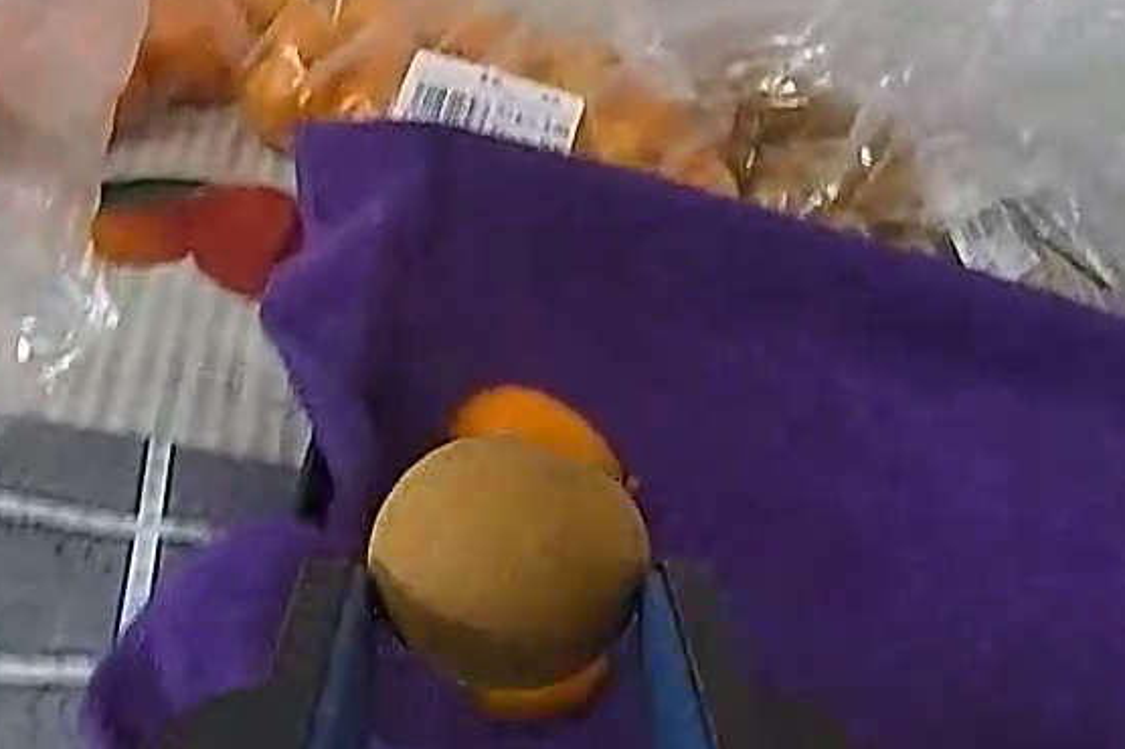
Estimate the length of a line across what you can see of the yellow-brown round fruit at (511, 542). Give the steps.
Actual size ≈ 2.4 cm
Edges: (457, 679), (548, 451)
Apparent size = √((548 − 457)² + (679 − 451)²) = 245 px
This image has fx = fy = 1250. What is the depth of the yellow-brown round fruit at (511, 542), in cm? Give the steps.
Depth = focal length × actual size / apparent size = 1250 × 2.4 / 245 = 12.2 cm
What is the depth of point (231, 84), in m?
0.398
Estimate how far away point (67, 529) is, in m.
0.255
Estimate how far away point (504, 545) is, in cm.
11.8
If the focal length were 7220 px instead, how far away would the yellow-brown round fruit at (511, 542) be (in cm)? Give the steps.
Depth = focal length × actual size / apparent size = 7220 × 2.4 / 245 = 70.7 cm
